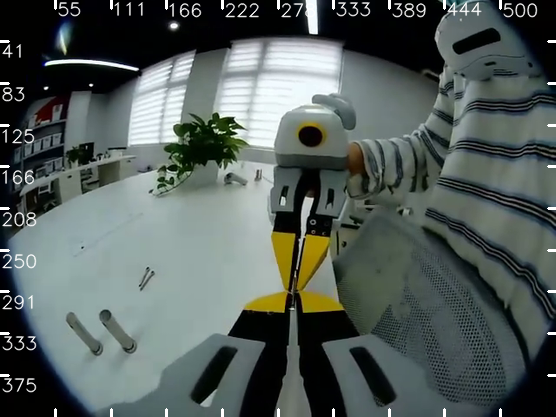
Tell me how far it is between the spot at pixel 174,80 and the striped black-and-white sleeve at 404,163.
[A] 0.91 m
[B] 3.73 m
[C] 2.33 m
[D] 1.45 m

[B] 3.73 m

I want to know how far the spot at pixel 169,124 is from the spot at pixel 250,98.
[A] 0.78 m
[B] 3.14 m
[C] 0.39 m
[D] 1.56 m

[D] 1.56 m

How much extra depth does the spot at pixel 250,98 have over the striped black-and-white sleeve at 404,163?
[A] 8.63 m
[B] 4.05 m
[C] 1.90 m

[C] 1.90 m

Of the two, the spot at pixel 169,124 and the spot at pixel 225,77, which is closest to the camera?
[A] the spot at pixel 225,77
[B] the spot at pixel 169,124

[A] the spot at pixel 225,77

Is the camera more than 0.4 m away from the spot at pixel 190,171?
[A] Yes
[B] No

[A] Yes

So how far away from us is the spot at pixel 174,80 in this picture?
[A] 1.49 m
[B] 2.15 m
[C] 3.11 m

[B] 2.15 m

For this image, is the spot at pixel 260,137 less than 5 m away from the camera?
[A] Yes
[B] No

[A] Yes

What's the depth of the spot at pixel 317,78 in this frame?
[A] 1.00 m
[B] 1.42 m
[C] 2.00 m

[C] 2.00 m

